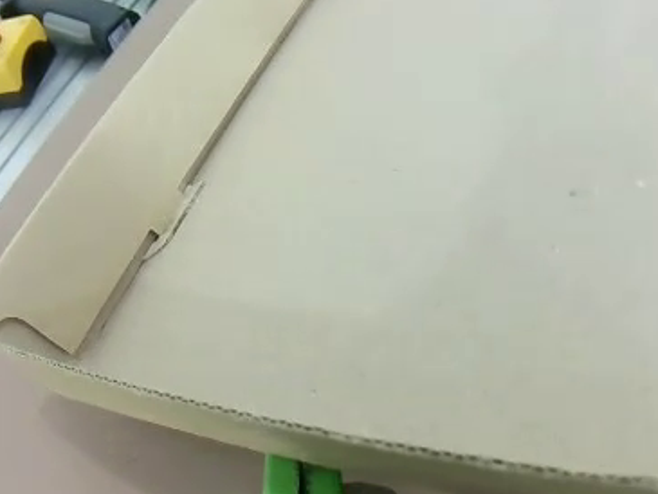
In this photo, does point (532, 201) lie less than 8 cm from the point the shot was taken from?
no
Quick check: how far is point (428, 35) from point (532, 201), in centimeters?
About 9.4 cm.
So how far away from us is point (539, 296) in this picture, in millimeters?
It's roughly 122 mm from the lens.
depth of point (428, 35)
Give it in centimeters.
20.9 cm from the camera.
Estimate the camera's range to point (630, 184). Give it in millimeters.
I'd estimate 122 mm.
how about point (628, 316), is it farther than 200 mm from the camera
no
